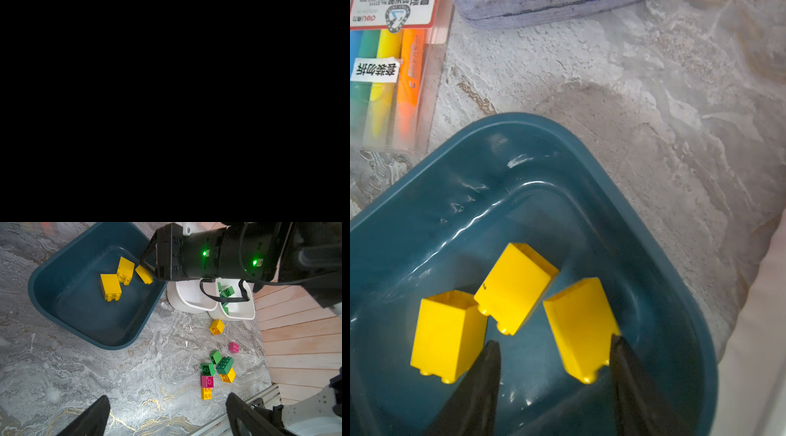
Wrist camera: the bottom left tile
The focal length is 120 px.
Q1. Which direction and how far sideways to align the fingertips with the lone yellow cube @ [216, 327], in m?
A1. 0.173 metres to the right, roughly.

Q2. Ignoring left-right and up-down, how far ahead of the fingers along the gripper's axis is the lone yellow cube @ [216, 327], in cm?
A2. 30.9 centimetres in the pointing direction.

